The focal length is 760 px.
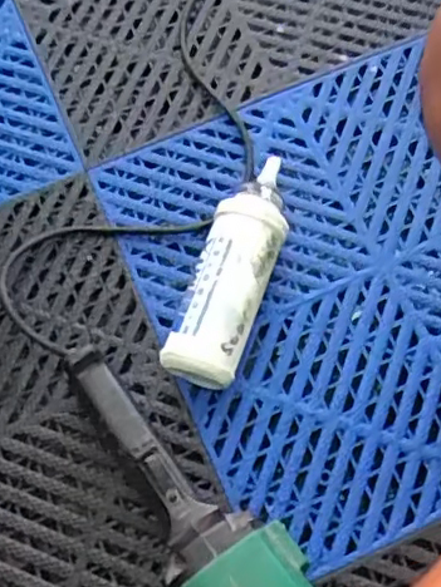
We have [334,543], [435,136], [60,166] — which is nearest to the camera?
[435,136]

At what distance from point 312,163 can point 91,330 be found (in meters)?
0.25

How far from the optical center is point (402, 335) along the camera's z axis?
0.63m

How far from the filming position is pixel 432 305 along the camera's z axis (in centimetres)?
63.5

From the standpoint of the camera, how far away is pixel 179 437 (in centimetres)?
61.0

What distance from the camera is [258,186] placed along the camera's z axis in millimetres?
627

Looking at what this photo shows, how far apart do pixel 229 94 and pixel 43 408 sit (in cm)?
33.6

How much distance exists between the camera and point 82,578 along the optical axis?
57.3 centimetres

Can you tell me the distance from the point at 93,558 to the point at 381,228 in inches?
14.10

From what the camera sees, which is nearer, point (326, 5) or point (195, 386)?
point (195, 386)

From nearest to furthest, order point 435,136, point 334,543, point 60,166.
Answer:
point 435,136 < point 334,543 < point 60,166

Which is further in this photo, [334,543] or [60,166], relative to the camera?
[60,166]

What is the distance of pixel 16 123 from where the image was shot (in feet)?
2.38

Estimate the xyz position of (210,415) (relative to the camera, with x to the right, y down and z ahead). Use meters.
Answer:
(-0.008, 0.097, 0.612)

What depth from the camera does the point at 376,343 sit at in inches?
24.68

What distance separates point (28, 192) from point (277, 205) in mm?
234

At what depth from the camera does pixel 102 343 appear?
64.1cm

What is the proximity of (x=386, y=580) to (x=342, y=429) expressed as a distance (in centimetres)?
11.3

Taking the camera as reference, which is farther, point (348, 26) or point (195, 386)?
point (348, 26)

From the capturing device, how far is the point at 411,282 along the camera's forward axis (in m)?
0.64

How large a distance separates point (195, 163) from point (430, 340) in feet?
0.86

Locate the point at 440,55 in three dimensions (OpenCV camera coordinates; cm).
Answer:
(9.0, -9.7, 30.8)

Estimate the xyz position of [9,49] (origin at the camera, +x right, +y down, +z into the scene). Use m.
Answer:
(-0.211, -0.244, 0.761)
